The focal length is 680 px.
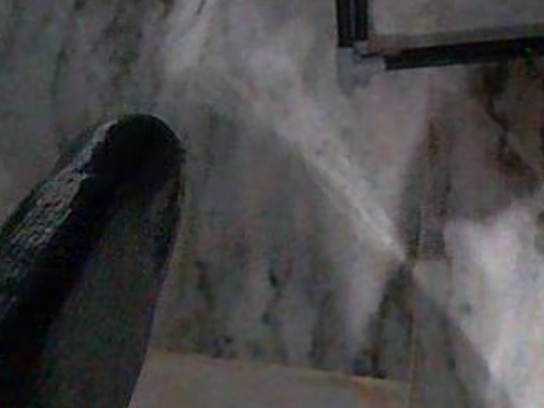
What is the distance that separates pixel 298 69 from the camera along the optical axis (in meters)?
0.799

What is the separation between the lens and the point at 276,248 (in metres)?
0.718

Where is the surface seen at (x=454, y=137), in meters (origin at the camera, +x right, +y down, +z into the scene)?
(0.209, -0.076, 0.746)

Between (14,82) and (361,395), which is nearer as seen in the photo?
(361,395)

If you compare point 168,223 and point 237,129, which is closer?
point 168,223

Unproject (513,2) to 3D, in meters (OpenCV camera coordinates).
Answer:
(0.308, -0.257, 0.808)

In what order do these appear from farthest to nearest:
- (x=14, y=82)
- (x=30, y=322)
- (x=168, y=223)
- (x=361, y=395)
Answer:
(x=14, y=82) → (x=361, y=395) → (x=168, y=223) → (x=30, y=322)

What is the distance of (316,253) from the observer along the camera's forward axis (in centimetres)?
71.3

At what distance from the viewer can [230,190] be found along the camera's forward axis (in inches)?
29.47

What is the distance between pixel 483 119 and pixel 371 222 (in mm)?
183

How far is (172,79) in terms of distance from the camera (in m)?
0.810

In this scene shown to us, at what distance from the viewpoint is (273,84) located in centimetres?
79.4

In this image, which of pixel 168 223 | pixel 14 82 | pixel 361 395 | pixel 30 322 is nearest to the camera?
pixel 30 322

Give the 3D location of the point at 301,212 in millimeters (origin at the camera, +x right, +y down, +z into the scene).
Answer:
(34, 8, 731)

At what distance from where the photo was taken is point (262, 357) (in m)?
0.679

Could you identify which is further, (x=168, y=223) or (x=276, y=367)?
(x=276, y=367)

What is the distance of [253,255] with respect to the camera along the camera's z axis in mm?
719

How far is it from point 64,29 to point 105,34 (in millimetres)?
53

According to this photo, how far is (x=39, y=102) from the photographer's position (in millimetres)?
815

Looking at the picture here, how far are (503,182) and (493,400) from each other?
22.9 cm

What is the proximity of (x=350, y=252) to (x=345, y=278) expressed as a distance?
0.094 feet

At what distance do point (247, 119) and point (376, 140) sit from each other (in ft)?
0.498

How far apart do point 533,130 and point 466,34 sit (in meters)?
0.150
